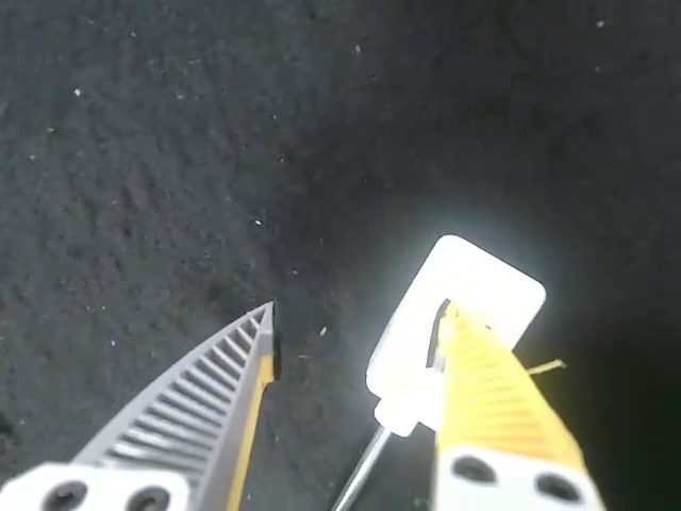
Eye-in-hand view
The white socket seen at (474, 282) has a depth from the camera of 13 cm.
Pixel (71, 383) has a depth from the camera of 17 cm.
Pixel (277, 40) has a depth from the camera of 15 cm.
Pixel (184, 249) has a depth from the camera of 16 cm.
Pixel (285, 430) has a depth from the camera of 16 cm.
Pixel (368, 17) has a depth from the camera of 15 cm.
